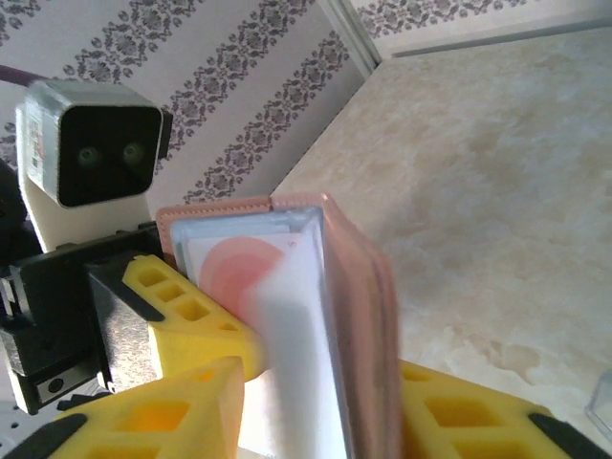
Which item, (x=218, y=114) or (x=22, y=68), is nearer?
(x=22, y=68)

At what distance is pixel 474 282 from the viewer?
368mm

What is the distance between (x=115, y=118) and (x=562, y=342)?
1.113ft

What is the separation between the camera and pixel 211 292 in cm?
14.1

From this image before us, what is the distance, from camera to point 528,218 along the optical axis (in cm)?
37.4

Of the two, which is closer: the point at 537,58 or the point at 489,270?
the point at 489,270

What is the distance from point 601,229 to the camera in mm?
326

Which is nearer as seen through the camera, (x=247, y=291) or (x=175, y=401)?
(x=175, y=401)

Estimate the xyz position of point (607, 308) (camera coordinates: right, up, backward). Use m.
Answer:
(0.234, -0.058, -0.289)

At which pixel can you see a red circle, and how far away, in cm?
(238, 273), 13.1 cm

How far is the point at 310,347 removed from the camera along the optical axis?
115mm

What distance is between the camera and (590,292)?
0.302m

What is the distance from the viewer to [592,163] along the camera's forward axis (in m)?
0.366

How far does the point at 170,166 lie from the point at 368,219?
0.382m

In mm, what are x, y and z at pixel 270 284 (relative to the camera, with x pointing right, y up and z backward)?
(-12, -17, -123)

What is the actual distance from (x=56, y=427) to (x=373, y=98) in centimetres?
73.2

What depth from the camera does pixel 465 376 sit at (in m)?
0.322

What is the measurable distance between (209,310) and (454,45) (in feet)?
2.298
